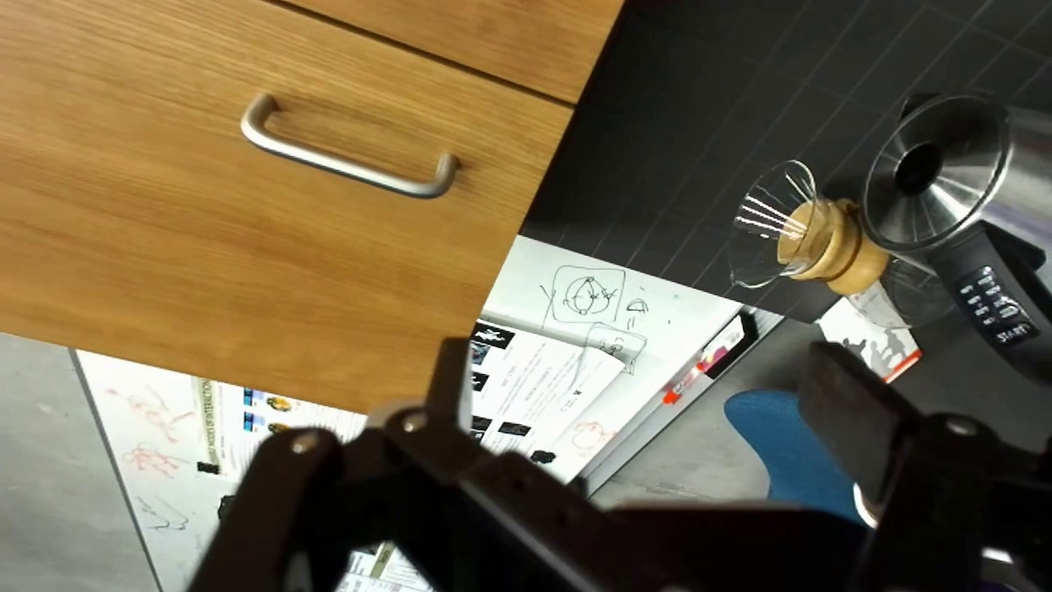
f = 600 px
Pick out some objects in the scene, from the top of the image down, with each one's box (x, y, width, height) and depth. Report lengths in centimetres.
1. wooden cabinet: [0, 0, 570, 411]; 38.8 cm
2. wooden cabinet: [290, 0, 332, 104]; 28.1 cm
3. stainless steel electric kettle: [861, 95, 191, 287]; 39.5 cm
4. whiteboard: [482, 236, 259, 246]; 114.8 cm
5. white paper poster: [470, 321, 154, 132]; 132.4 cm
6. whiteboard: [76, 351, 161, 241]; 168.5 cm
7. white paper poster: [215, 383, 152, 98]; 160.1 cm
8. blue chair: [724, 390, 140, 134]; 109.7 cm

